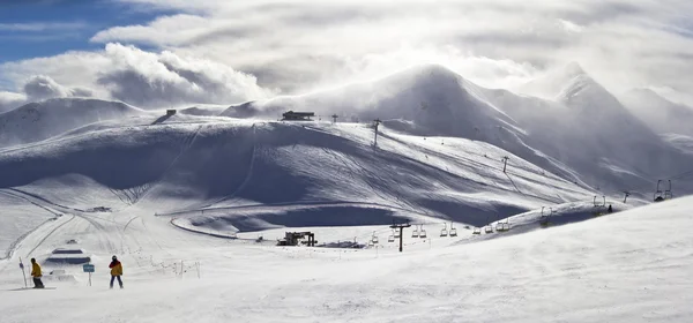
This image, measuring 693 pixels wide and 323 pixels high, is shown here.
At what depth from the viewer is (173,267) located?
4744cm

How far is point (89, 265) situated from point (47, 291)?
322cm

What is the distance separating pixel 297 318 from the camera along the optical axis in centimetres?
2650

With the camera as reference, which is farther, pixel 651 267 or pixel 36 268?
pixel 36 268

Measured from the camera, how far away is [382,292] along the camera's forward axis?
29188 millimetres

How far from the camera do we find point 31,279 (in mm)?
41344

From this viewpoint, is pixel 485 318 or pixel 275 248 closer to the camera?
pixel 485 318

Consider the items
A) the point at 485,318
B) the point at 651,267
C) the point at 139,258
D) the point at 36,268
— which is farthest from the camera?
the point at 139,258

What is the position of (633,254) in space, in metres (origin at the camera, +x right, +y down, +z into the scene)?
(11.75, 3.81, 31.50)

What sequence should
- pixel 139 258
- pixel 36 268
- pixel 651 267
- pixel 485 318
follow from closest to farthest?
pixel 485 318 → pixel 651 267 → pixel 36 268 → pixel 139 258

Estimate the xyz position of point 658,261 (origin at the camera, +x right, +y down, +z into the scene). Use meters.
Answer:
(12.10, 3.87, 29.80)

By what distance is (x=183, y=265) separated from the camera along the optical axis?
4747cm

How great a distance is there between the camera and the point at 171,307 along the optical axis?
2827 centimetres

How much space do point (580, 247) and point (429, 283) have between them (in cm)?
815

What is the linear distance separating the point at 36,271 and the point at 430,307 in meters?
19.5

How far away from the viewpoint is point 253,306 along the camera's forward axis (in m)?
28.0

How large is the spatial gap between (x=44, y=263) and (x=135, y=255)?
383 inches

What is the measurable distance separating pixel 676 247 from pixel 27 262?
52982 millimetres

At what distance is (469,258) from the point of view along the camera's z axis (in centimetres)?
3484

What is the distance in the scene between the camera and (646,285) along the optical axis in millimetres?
26422

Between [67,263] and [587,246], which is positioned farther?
[67,263]

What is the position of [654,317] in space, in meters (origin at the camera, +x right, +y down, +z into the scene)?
(9.15, 4.65, 22.88)

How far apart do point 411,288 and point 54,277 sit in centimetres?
2291
